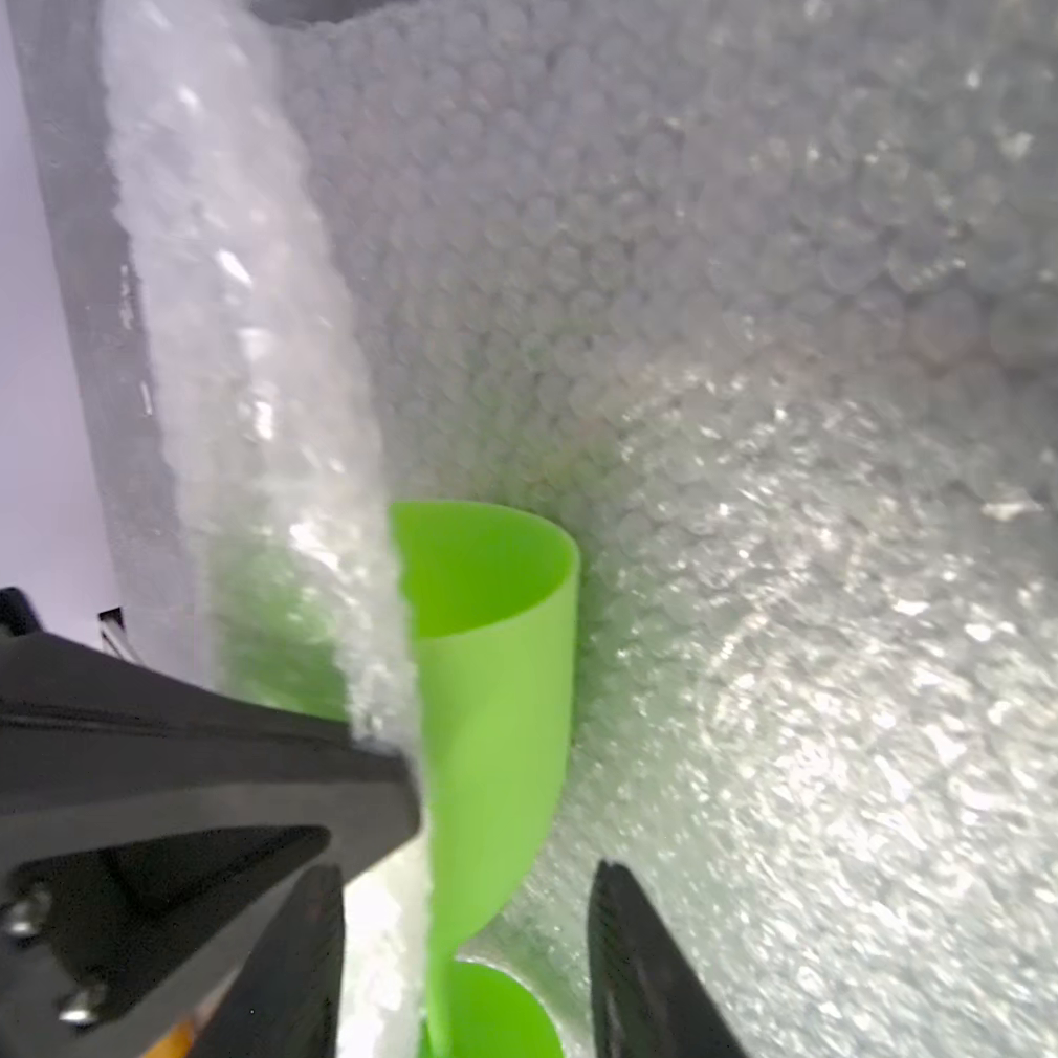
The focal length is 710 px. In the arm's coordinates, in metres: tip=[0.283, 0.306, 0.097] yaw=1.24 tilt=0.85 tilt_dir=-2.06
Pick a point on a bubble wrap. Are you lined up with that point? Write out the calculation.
Bubble wrap: at (897, 250)
Going straight down, the gripper lands at: (768, 673)
Offset right in the image ≈ 0.009 m
Offset up in the image ≈ 0.077 m
Image right, in the arm's axes = (cos(yaw), sin(yaw)) = (cos(1.24), sin(1.24)) = (0.325, 0.946)
Image up, in the arm's axes = (-sin(yaw), cos(yaw)) = (-0.946, 0.325)
Move = offset right × image right + offset up × image up = 0.009 × (0.325, 0.946) + 0.077 × (-0.946, 0.325) = (-0.070, 0.034) m
New position = tip + move = (0.283, 0.306) + (-0.070, 0.034) = (0.213, 0.340) m
Distance to move = √((-0.070)² + 0.034²) = 0.078 m
Lined up (within 0.02 m)? 0.078 ≥ 0.02, so no
